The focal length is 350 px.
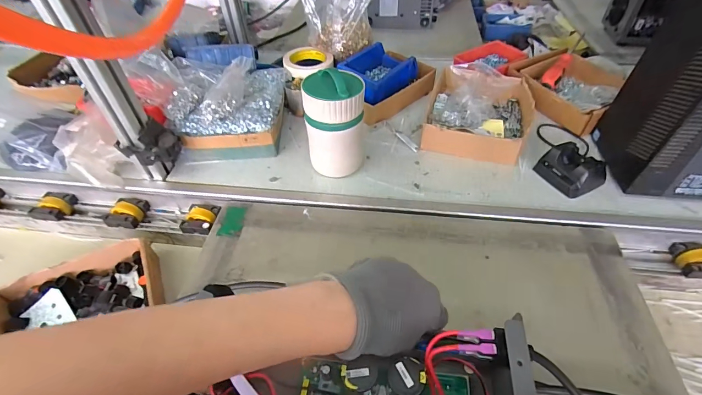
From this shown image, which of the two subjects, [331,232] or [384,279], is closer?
[384,279]

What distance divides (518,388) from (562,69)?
0.705 m

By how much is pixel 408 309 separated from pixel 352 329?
47 mm

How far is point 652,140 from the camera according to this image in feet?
1.679

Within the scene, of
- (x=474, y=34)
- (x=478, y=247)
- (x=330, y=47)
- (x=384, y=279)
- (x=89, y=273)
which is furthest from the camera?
(x=474, y=34)

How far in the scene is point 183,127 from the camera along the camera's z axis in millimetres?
613

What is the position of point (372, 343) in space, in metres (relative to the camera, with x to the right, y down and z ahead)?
(0.015, 0.105, 0.252)

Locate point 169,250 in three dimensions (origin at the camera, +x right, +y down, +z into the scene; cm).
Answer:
(-31.7, 9.3, 60.9)

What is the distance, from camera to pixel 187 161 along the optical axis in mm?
655

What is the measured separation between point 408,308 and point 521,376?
0.284ft

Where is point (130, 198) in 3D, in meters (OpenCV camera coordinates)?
(-0.393, 0.002, 0.622)

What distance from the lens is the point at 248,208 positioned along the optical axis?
57.0 cm

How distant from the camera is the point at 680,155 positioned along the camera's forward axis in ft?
1.630

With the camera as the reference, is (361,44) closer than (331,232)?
No

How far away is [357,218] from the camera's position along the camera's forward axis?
546 millimetres

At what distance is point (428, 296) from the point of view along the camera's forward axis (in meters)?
0.283

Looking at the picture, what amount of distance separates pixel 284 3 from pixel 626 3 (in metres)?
1.140

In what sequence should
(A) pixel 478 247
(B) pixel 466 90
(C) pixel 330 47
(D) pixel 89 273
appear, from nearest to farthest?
(A) pixel 478 247 → (D) pixel 89 273 → (B) pixel 466 90 → (C) pixel 330 47

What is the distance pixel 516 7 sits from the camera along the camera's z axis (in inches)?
50.49

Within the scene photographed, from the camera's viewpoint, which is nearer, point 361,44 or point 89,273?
point 89,273

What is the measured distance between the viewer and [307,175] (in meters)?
0.616

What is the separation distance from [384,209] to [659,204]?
0.433 metres

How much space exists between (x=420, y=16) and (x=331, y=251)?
86.8cm
